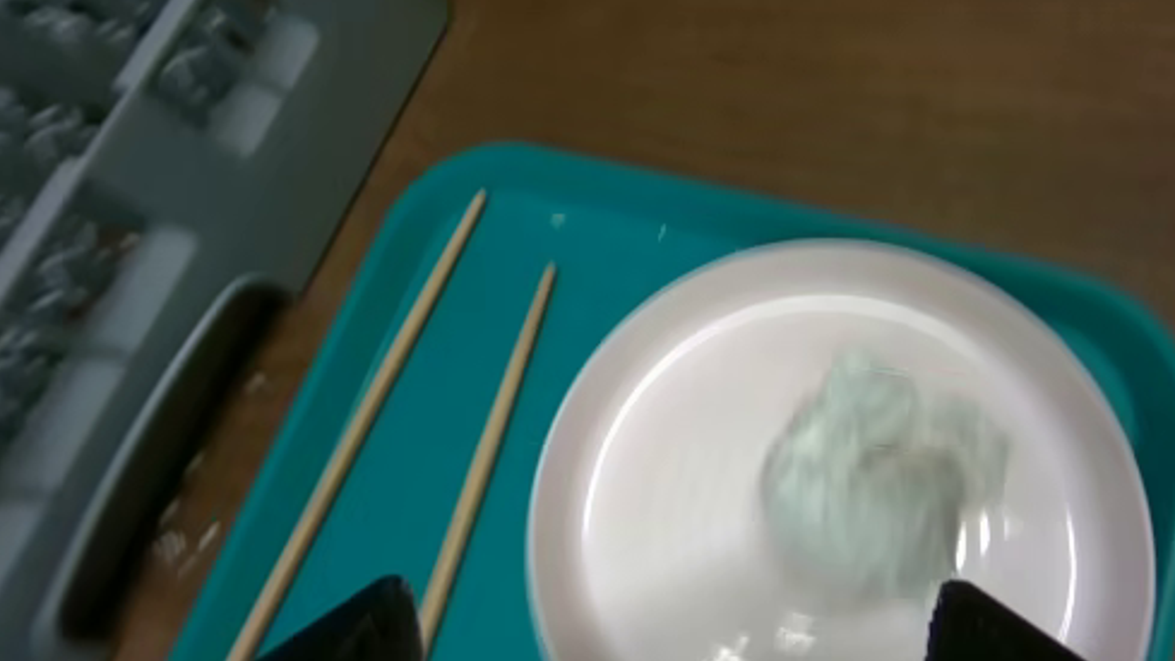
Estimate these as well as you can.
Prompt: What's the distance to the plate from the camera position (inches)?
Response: 10 inches

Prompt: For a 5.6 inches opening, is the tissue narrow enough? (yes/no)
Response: yes

